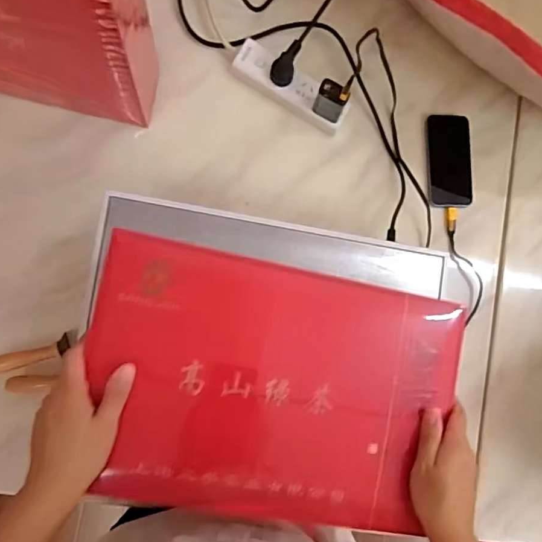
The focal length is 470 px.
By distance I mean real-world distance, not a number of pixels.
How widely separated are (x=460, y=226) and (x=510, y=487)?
1.369 feet

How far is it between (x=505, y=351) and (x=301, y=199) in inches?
15.61

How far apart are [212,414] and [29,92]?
21.28 inches

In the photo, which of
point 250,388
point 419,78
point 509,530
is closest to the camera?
point 250,388

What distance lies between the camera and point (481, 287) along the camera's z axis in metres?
0.712

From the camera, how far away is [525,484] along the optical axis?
0.665 m

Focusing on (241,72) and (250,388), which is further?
(241,72)

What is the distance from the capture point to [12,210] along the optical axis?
67.6 centimetres

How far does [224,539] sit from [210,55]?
65.1 centimetres

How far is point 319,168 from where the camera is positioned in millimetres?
733

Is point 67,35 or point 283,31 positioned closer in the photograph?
point 67,35

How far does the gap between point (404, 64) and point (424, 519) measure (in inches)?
26.09

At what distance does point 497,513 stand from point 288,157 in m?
0.629

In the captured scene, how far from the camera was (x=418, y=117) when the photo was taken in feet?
2.484

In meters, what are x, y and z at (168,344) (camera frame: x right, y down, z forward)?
(-0.094, 0.071, 0.436)

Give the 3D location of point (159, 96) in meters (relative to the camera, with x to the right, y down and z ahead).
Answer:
(-0.156, -0.243, 0.721)

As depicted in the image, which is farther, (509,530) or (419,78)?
(419,78)

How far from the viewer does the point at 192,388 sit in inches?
16.72

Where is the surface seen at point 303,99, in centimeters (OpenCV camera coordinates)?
(5.2, -24.6, 72.3)

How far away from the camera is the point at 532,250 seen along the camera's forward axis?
742 millimetres

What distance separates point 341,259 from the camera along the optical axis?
1.882 feet

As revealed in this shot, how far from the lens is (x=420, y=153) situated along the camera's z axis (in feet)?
2.462

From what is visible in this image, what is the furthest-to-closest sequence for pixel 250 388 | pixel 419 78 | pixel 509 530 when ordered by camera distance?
pixel 419 78
pixel 509 530
pixel 250 388
